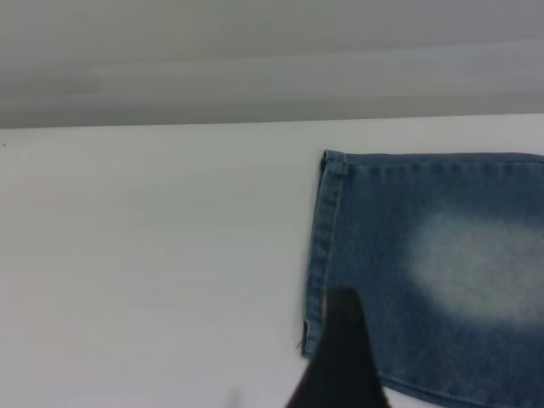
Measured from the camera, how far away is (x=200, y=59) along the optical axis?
51.8 centimetres

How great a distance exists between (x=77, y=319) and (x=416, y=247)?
0.289 m

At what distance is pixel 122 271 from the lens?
44.3 centimetres

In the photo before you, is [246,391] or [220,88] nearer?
[246,391]

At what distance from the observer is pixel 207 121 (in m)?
0.602

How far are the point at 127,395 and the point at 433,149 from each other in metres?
0.351

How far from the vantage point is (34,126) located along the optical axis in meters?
0.595

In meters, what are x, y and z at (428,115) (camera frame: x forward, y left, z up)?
(0.614, -0.177, 0.112)

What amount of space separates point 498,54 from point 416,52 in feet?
0.283

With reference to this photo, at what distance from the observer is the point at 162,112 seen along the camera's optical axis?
0.584m

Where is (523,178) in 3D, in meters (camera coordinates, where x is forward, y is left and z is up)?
(0.488, -0.228, 0.030)

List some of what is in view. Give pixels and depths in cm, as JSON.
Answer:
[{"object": "leg hem", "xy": [323, 246], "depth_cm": 45.5}, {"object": "grey wall", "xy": [255, 60], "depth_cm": 52.4}]

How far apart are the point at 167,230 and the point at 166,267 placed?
0.035 meters

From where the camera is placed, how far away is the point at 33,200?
47.4cm

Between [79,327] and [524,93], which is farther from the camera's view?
[524,93]

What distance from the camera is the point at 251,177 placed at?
1.609 ft

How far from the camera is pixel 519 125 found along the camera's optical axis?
1.728 ft
